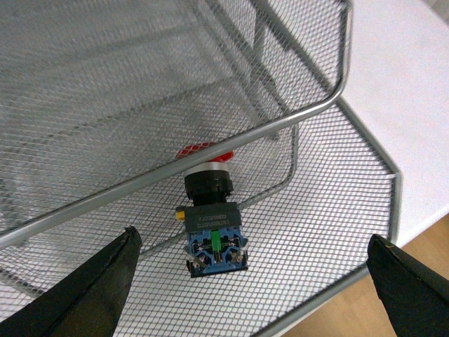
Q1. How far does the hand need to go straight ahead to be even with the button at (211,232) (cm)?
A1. 4.8 centimetres more.

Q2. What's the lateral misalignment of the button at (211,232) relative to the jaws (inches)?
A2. For the button at (211,232): 0.6 inches to the left.

